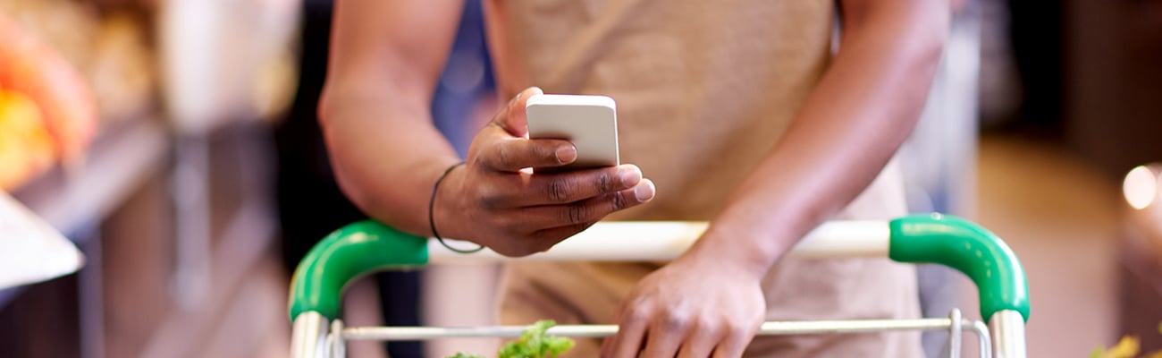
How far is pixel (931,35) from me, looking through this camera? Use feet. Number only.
4.8

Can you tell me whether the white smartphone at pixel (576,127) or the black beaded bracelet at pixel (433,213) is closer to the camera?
white smartphone

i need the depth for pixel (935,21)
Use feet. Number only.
4.8

